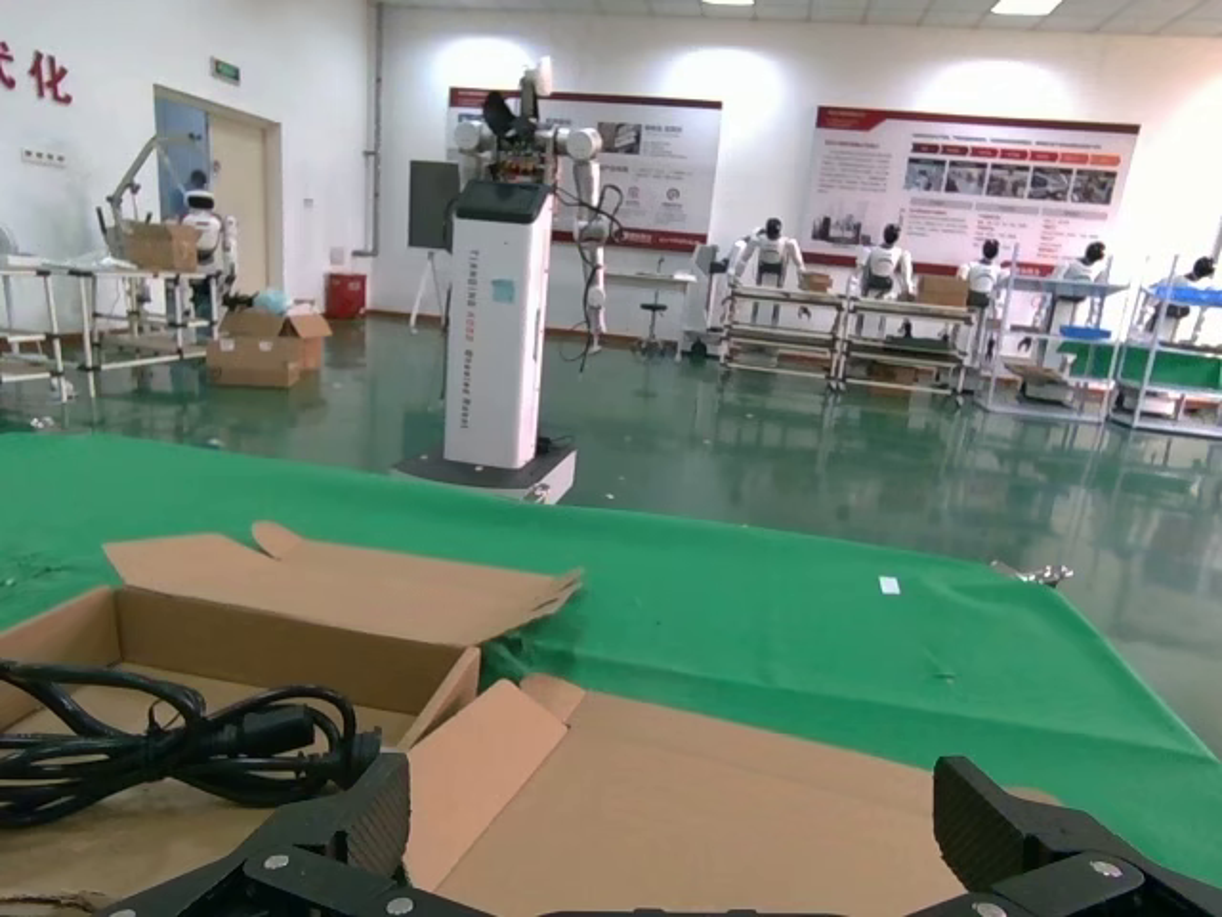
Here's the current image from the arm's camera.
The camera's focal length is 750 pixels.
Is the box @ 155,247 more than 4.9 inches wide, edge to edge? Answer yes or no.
Yes.
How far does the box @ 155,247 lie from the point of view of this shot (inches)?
186.7 inches.
